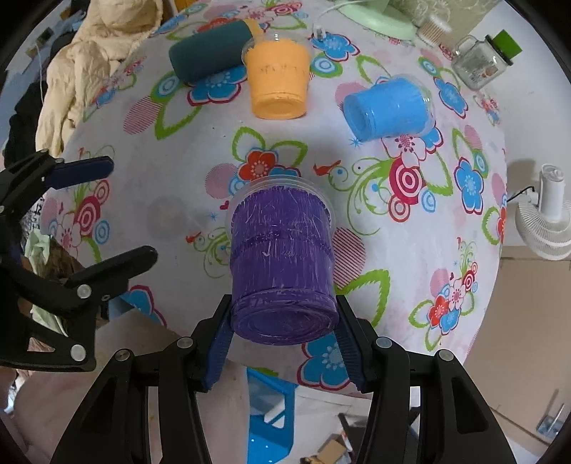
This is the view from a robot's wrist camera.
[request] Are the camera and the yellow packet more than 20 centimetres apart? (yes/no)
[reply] Not found.
[request] Point to the flowered tablecloth, then give the depth in cm.
[reply] 186,178, 20.1 centimetres
